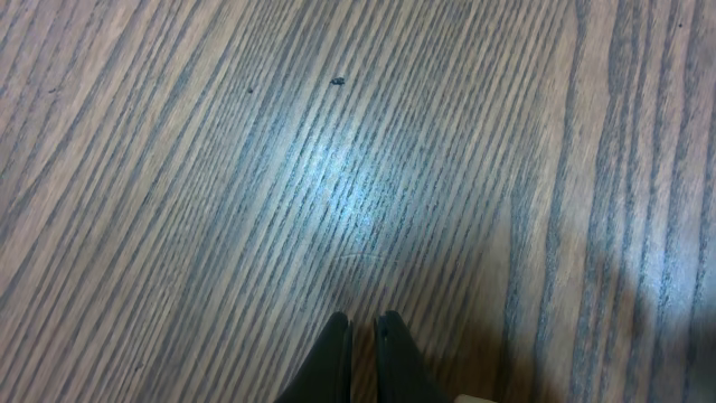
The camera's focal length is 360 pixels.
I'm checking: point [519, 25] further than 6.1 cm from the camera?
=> Yes
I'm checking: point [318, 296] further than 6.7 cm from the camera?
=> Yes
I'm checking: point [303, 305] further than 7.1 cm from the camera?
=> Yes
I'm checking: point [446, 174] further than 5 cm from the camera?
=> Yes
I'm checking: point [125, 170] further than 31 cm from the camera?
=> No
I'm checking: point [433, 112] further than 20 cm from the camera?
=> No
